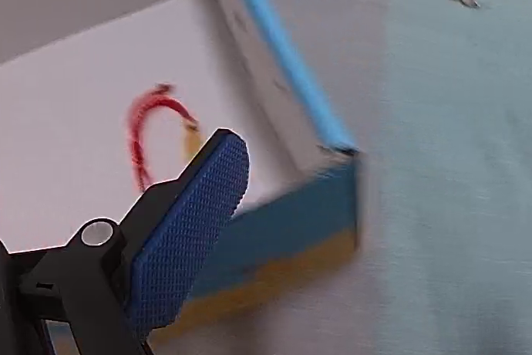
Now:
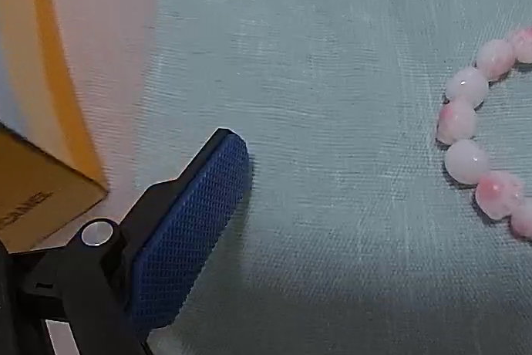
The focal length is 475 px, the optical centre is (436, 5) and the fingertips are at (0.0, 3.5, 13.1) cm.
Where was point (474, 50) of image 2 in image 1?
out of view
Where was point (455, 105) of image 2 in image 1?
out of view
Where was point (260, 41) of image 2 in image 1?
[455, 173]
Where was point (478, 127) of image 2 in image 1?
out of view
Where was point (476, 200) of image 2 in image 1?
out of view
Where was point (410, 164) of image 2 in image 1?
out of view
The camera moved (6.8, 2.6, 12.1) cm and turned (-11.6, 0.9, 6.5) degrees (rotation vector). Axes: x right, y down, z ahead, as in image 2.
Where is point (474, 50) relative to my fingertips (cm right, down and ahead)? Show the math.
In image 1: out of view, so can't triangulate
Estimated depth ≈ 14.3 cm
Right of the camera = (x - centre x) * depth / focal length = (474 - 436) * 14.3 / 475 = 1.1 cm
Down from the camera = (y - centre y) * depth / focal length = (50 - 5) * 14.3 / 475 = 1.4 cm
From the fingertips = (right, down, depth) - fingertips = (1.1, 1.4, 14.3) - (0.0, 3.5, 13.1) = (1.1, -2.1, 1.2) cm
Between the fingers? no
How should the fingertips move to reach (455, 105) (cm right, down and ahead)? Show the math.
In image 1: out of view, so can't triangulate
Estimated depth ≈ 12.9 cm
Right of the camera = (x - centre x) * depth / focal length = (455 - 436) * 12.9 / 475 = 0.5 cm
Down from the camera = (y - centre y) * depth / focal length = (105 - 5) * 12.9 / 475 = 2.7 cm
From the fingertips = (right, down, depth) - fingertips = (0.5, 2.7, 12.9) - (0.0, 3.5, 13.1) = (0.5, -0.8, -0.2) cm
Between the fingers? yes
